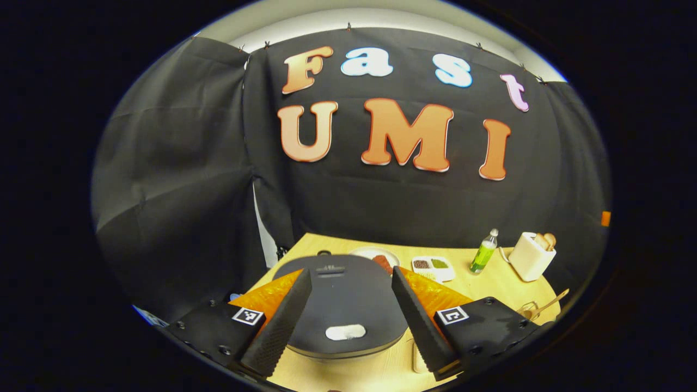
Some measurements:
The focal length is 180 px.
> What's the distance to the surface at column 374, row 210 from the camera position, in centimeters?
roughly 77.9cm
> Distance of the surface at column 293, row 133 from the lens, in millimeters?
roughly 761mm
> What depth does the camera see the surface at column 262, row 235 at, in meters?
roughly 1.008m
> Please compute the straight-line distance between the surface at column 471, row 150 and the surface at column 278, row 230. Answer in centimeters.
roughly 115.9cm
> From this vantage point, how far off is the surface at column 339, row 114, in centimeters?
roughly 66.7cm
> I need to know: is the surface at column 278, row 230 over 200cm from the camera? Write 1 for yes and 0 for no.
0
